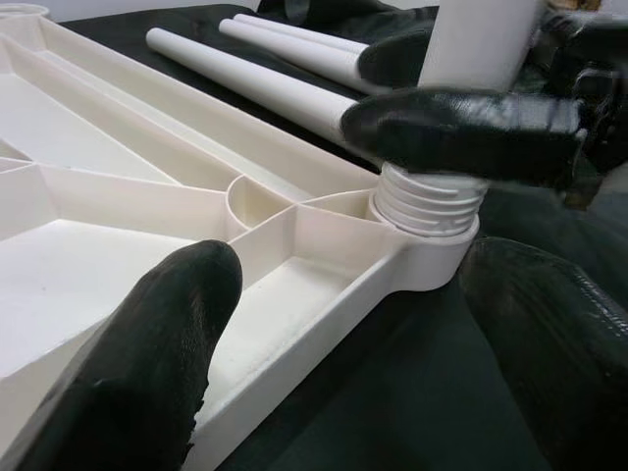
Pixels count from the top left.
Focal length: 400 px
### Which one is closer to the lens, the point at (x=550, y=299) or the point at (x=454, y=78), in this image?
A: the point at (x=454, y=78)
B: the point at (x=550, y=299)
B

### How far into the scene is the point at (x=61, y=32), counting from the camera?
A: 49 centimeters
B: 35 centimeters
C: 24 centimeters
B

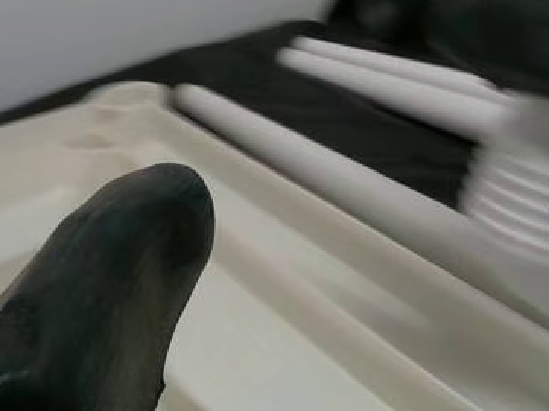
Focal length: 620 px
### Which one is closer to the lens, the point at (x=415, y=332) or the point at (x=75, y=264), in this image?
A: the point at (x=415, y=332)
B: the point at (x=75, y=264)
B

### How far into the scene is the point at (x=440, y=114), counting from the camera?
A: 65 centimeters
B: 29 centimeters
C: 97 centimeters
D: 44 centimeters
D

